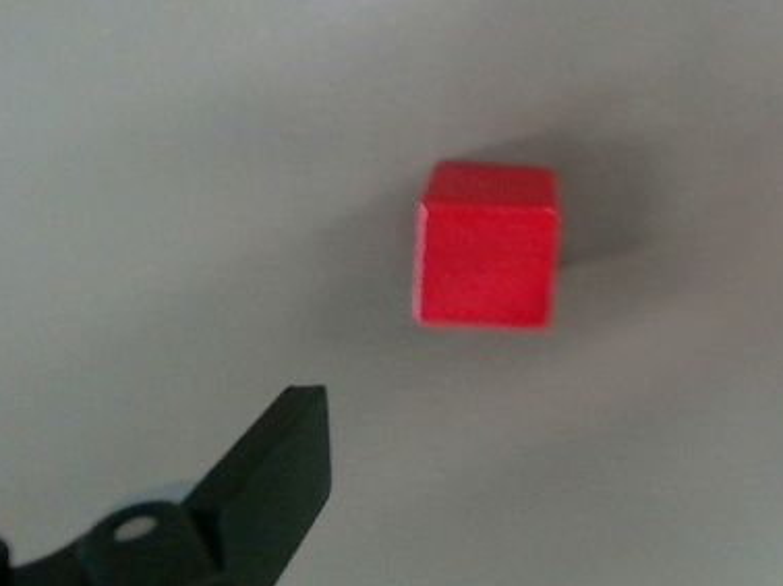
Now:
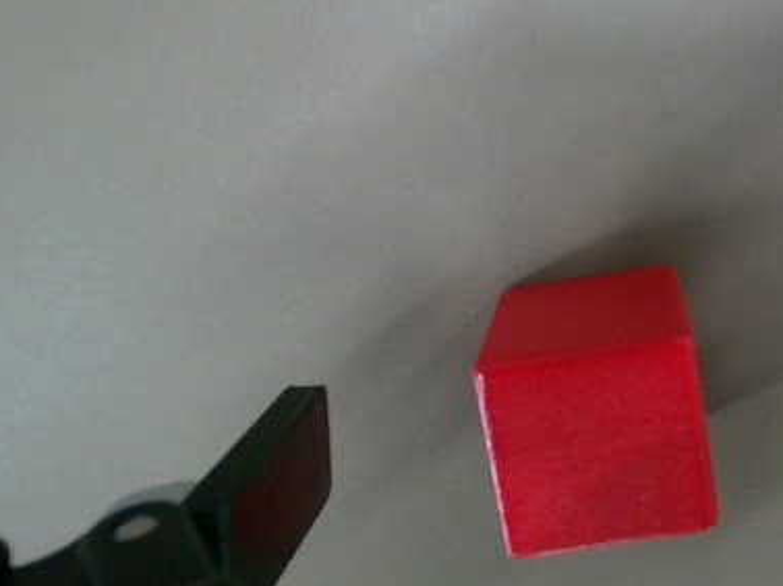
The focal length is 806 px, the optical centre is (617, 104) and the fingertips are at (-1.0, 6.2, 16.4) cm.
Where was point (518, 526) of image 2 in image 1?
[426, 302]
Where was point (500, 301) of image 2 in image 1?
[436, 163]
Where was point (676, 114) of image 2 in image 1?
[585, 58]
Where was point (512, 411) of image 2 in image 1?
[439, 231]
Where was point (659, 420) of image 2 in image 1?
[527, 256]
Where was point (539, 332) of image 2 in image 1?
[463, 188]
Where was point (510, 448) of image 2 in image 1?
[432, 253]
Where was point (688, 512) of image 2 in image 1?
[531, 315]
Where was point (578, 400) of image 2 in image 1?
[481, 234]
